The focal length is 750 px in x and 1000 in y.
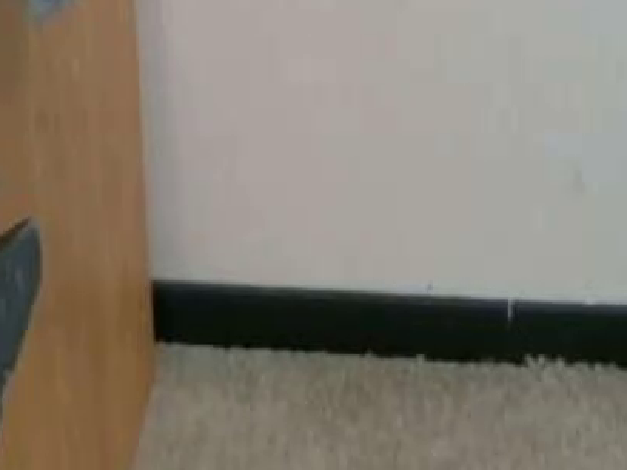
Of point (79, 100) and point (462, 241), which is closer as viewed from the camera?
point (79, 100)

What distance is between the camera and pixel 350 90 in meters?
0.696

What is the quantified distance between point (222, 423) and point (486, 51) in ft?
1.162

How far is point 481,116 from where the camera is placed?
707 millimetres

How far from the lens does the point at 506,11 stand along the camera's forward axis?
26.30 inches

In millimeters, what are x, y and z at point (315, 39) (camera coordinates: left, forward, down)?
(-1, 677, -134)

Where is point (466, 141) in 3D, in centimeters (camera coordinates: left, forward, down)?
(-14.4, 71.7, -6.8)

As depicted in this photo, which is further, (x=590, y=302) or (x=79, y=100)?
(x=590, y=302)

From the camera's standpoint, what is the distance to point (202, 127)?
70.9 cm

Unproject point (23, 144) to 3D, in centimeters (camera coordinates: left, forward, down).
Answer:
(15.3, 39.1, -3.6)

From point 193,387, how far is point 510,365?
0.330 metres

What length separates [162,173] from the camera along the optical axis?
2.384 feet

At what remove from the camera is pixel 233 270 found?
0.769 metres

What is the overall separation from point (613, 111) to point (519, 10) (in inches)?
4.75

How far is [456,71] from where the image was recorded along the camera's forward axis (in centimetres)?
68.9

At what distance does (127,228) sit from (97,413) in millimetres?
121

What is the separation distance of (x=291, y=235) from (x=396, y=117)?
13.8 centimetres

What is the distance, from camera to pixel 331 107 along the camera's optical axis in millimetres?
703

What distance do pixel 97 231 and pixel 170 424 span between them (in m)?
0.222

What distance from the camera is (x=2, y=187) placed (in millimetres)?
366

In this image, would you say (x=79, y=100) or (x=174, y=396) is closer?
(x=79, y=100)
